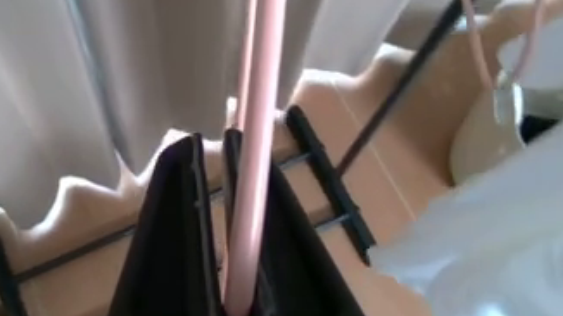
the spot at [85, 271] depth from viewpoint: 1187mm.
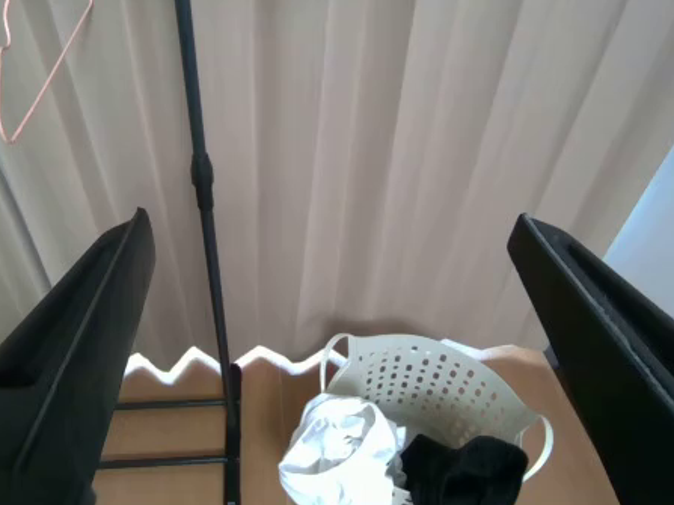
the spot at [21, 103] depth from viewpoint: 844mm.
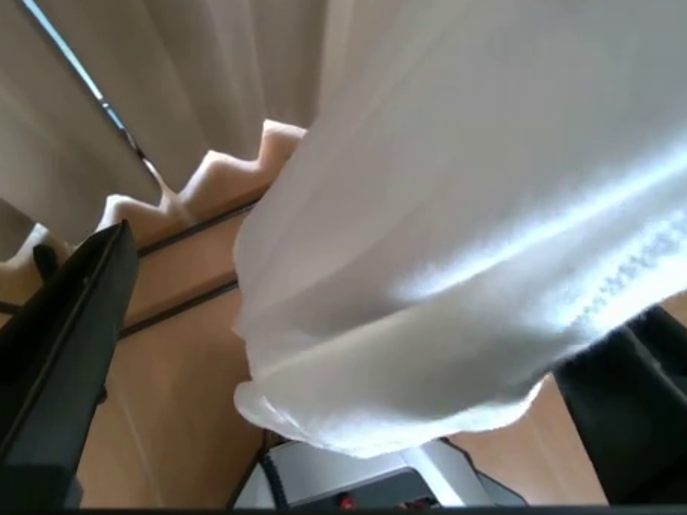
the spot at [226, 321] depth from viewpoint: 1155mm.
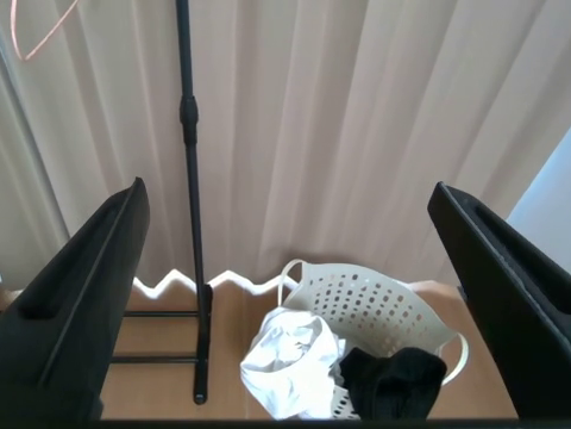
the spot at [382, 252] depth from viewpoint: 1429mm.
